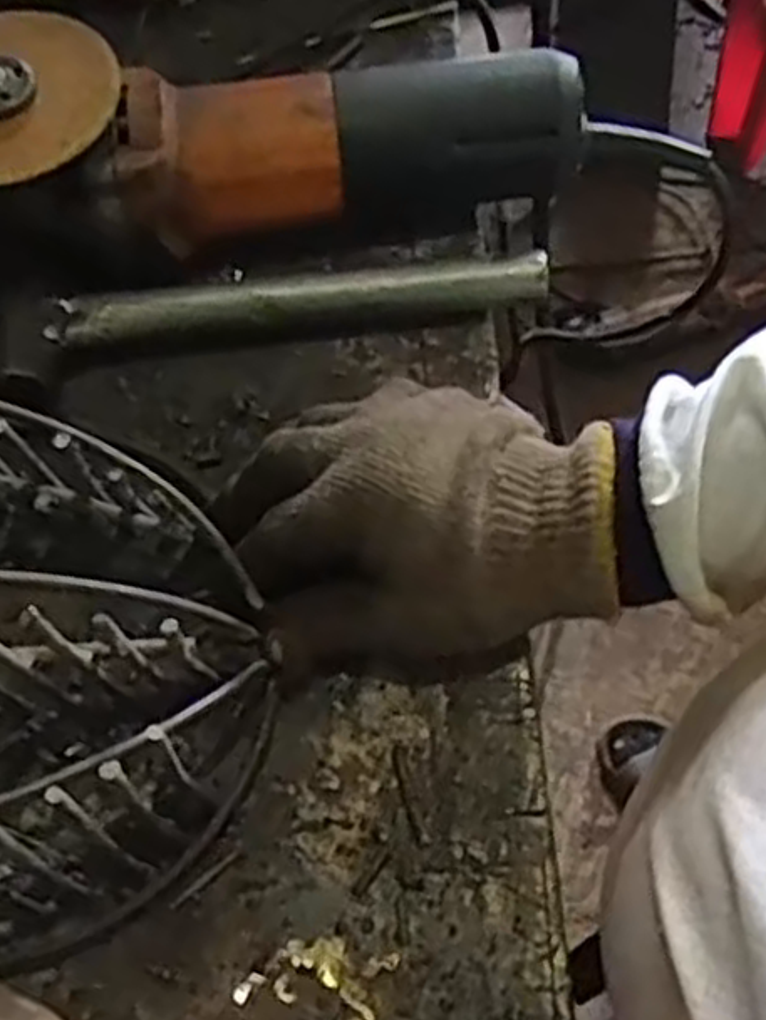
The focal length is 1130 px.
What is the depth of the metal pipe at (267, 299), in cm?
49.6
